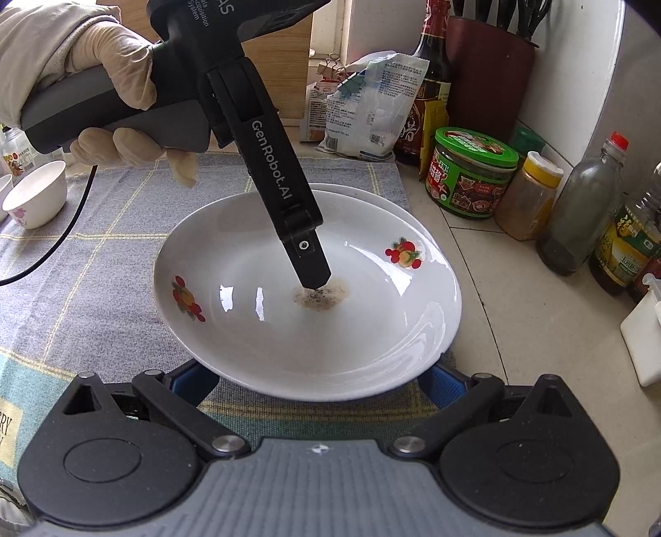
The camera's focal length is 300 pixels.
Given point column 152, row 244 and point column 296, row 185, return the one farther from the camera.
A. point column 296, row 185
B. point column 152, row 244
Answer: B
Judging from the image, how far is point column 319, row 165 from point column 220, row 309?
A. 118.3 centimetres
B. 246.9 centimetres
C. 27.1 centimetres
D. 56.7 centimetres
Answer: C
I want to know how far point column 112, row 391 is from the camera.
A. 23.4 centimetres
B. 7.4 centimetres
C. 13.1 centimetres
D. 41.7 centimetres
Answer: B
Pick the nearer of point column 220, row 309 and point column 424, row 378.
A. point column 424, row 378
B. point column 220, row 309
Answer: A
Now find how far point column 296, row 185 is from point column 112, row 391.
A. 6.7 centimetres
B. 9.8 centimetres
C. 14.4 centimetres
D. 4.5 centimetres
Answer: B
